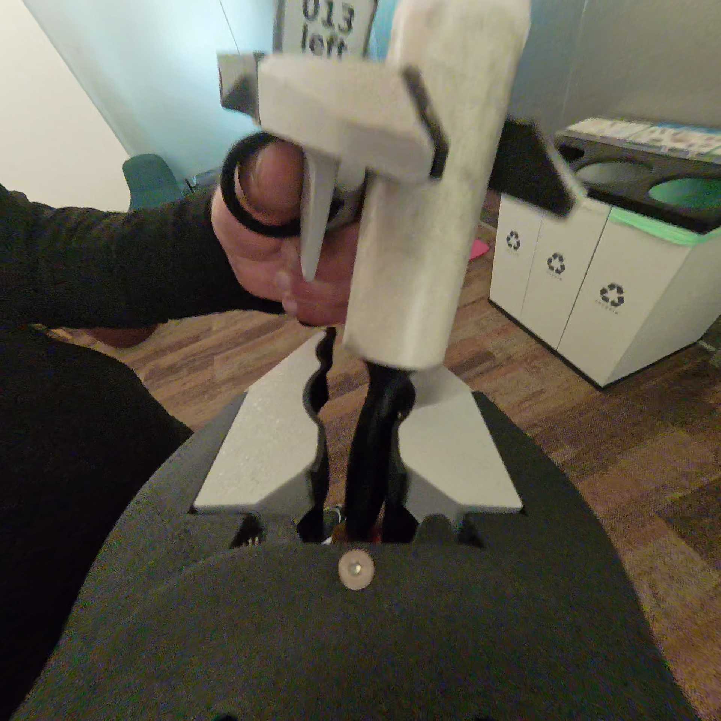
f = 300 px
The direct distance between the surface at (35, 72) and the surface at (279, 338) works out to 100.5 inches.
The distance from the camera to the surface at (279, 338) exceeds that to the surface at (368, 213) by 77.1 inches.
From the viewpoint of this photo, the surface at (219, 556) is 2.0 inches away.
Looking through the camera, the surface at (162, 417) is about 13.3 inches away.
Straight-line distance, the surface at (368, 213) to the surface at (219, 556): 3.1 inches.
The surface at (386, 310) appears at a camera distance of 3.0 inches.
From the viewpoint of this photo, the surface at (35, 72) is 83.4 inches away.
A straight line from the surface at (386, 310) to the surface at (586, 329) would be 58.9 inches long.
